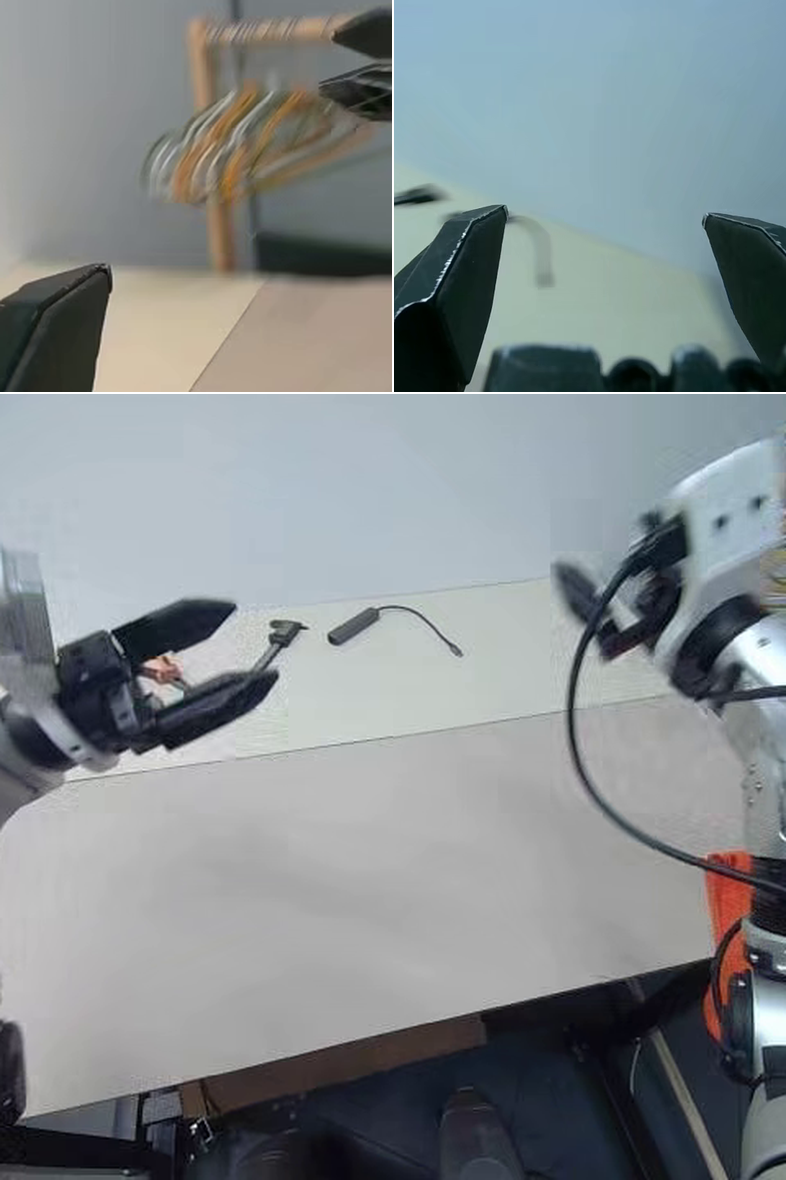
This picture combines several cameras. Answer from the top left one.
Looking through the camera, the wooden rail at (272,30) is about 0.709 m away.
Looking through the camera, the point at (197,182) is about 0.689 m away.
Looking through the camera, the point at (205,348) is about 0.646 m away.
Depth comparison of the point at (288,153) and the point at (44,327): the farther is the point at (288,153).
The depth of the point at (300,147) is 0.721 m.
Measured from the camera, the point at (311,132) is 0.723 m away.
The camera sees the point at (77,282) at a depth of 0.092 m.
